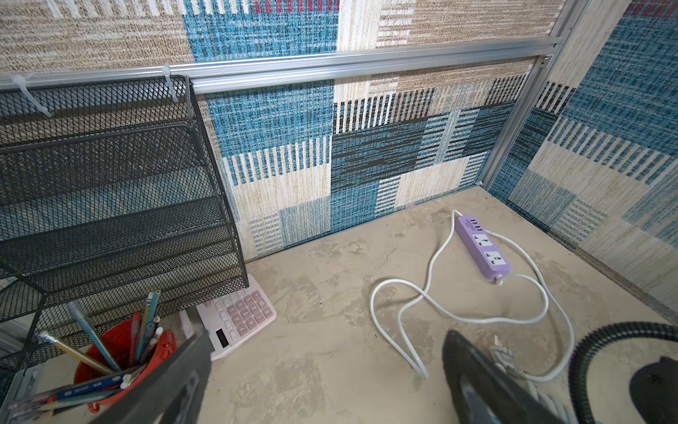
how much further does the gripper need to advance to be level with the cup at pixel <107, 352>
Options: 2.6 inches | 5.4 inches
5.4 inches
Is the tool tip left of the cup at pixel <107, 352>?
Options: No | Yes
No
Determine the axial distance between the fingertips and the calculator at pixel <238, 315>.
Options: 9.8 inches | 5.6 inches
9.8 inches
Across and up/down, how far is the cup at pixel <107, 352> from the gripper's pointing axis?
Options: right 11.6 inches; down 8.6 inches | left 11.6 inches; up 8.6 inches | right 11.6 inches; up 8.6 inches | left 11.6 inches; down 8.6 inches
left 11.6 inches; down 8.6 inches
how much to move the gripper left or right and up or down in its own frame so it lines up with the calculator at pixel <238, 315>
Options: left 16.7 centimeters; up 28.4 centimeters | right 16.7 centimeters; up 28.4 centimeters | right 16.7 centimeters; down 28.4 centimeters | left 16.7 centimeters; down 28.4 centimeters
left 16.7 centimeters; down 28.4 centimeters
